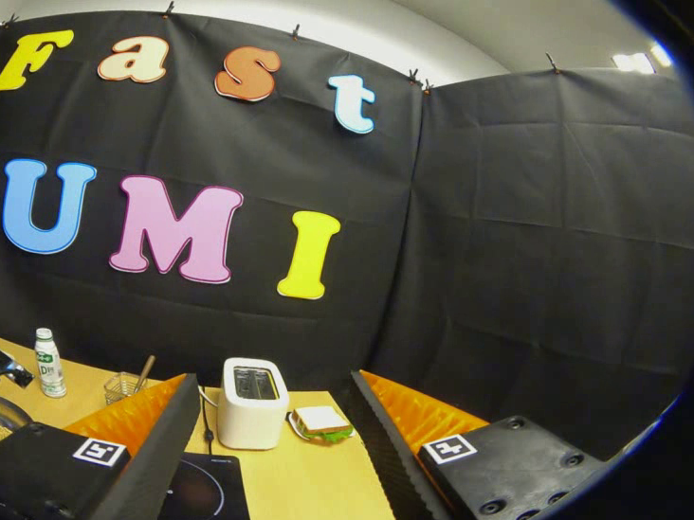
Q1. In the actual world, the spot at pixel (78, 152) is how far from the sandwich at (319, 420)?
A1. 110.0 centimeters

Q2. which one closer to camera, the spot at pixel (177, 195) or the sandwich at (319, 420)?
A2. the sandwich at (319, 420)

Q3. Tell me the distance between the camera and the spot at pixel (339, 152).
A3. 105.7 centimeters

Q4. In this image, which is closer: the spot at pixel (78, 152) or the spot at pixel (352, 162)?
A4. the spot at pixel (78, 152)

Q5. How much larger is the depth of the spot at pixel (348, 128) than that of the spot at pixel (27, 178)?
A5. 56.5 centimeters

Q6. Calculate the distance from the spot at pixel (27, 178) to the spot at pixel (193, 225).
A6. 61.2 centimeters

